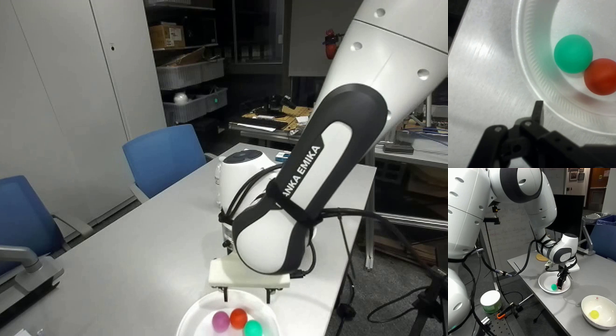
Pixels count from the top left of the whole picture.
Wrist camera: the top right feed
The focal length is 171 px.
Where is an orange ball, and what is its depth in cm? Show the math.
Pixel: (603, 76)
Edge pixels: (591, 92), (615, 62)
Span in the image = sqrt((615 - 591)**2 + (92 - 62)**2) = 38 px
True span ~ 3.8 cm
Distance from the camera = focal length * true span / span in the image = 171 * 3.8 / 38 = 17.1 cm
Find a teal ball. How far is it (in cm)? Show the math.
Pixel: (573, 53)
Edge pixels: (553, 54), (592, 54)
Span in the image = 592 - 553 = 39 px
True span ~ 4.1 cm
Distance from the camera = focal length * true span / span in the image = 171 * 4.1 / 39 = 18.0 cm
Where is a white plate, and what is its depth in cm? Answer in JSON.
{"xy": [532, 77], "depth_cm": 18.6}
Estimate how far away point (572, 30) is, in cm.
18.7
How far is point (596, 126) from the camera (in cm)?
20.0
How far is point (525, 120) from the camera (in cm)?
11.7
